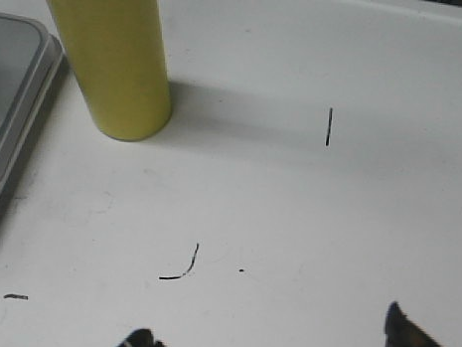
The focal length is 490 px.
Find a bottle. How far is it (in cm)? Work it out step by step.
Pixel: (116, 65)
Opposite edges: (73, 73), (165, 60)
Span in pixels = √((165 - 73)² + (73 - 60)²) = 93 px
Actual span ≈ 6.0 cm
Depth = focal length × actual span / span in pixels = 490 × 6.0 / 93 = 31.6 cm
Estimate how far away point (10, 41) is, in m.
0.365
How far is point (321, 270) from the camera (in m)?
0.350
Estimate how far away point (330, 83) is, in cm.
42.5
